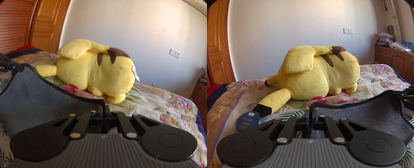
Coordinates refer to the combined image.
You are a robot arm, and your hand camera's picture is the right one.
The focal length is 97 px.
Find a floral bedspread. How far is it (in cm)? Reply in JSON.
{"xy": [379, 77], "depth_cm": 57.0}
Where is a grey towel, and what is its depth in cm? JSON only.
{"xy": [368, 116], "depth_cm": 18.5}
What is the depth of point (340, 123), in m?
0.087
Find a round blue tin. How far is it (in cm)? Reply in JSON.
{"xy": [247, 121], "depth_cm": 17.8}
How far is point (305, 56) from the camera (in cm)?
33.9
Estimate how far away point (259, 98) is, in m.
0.412
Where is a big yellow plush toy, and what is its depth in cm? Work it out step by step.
Location: (316, 72)
Opposite edges: (295, 47), (309, 100)
Apparent size = √((309 − 295)² + (100 − 47)²) = 55 px
True size ≈ 22.1 cm
Distance = focal length × true size / apparent size = 97 × 22.1 / 55 = 39.0 cm
